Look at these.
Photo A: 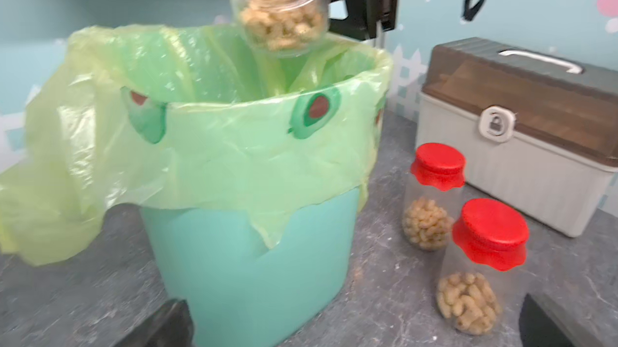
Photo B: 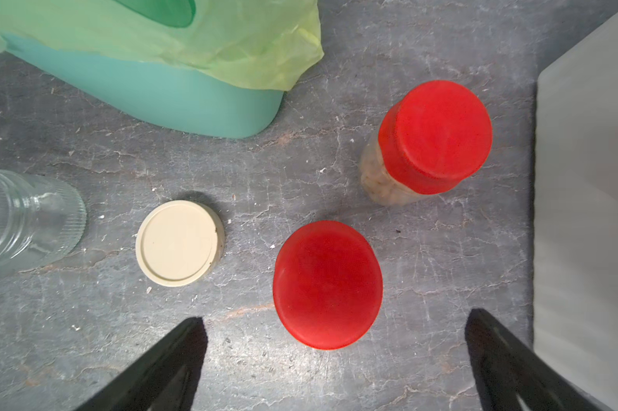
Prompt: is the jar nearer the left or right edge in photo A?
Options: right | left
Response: right

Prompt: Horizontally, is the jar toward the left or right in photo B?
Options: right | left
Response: left

